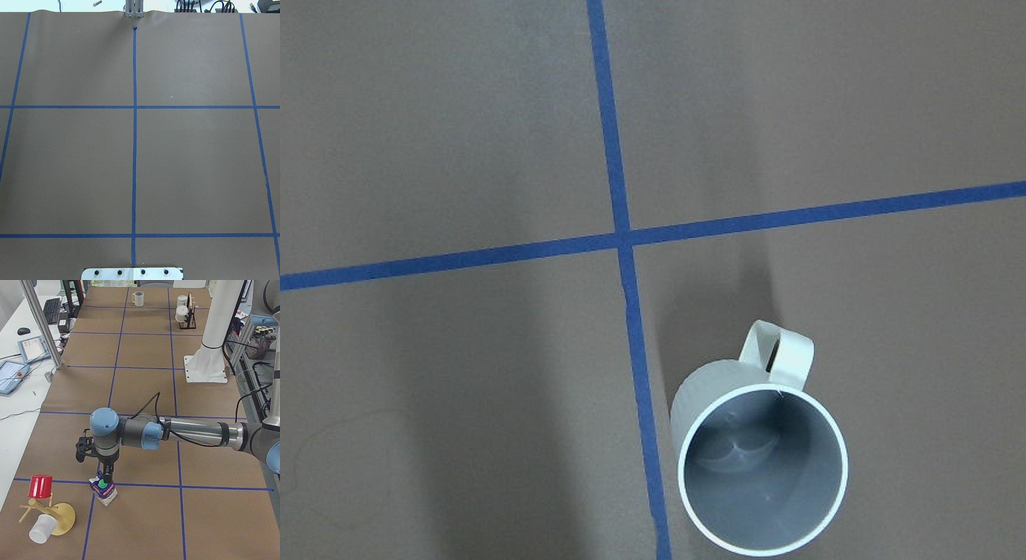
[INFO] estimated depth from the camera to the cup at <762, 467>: 34.1 centimeters
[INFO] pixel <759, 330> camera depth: 33.4 centimeters
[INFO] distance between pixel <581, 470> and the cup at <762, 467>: 11.6 centimeters
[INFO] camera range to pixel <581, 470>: 35.2 centimeters
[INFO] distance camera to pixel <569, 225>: 34.8 centimeters
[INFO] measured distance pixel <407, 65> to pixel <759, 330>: 27.8 centimeters
